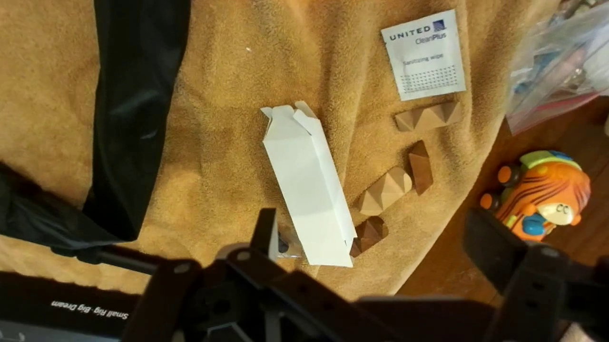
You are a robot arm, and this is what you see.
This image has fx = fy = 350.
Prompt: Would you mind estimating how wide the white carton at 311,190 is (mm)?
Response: 60 millimetres

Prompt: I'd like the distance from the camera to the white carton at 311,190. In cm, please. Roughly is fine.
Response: 35 centimetres

